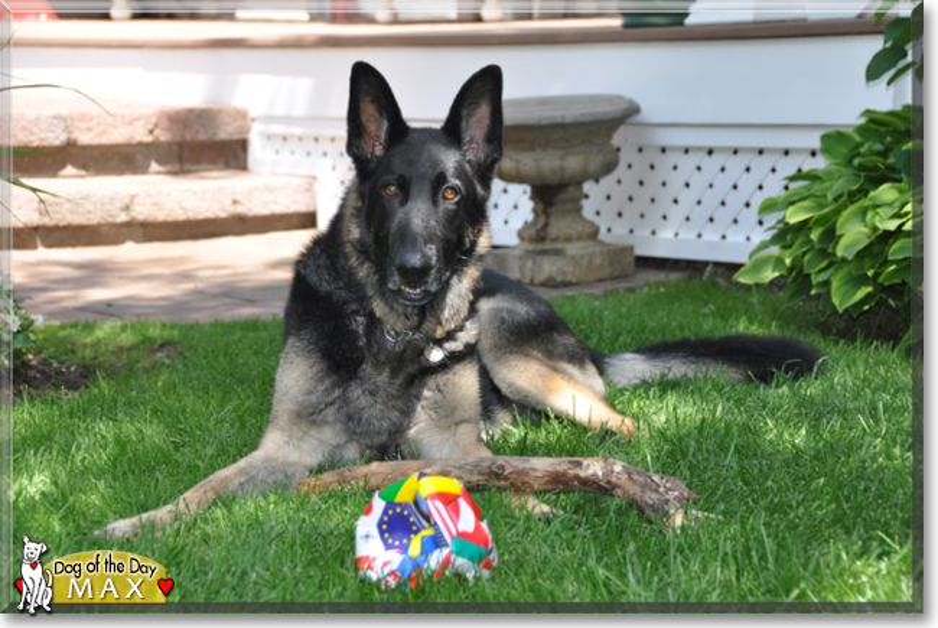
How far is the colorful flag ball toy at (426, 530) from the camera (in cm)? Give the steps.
Endpoints: (354, 536), (493, 536)
Physical size ≈ 35.3 cm
Size in pixels = 493 - 354 = 139 px
Focal length ≈ 950 px
Depth = focal length * physical size / size in pixels = 950 * 35.3 / 139 = 241.3 cm
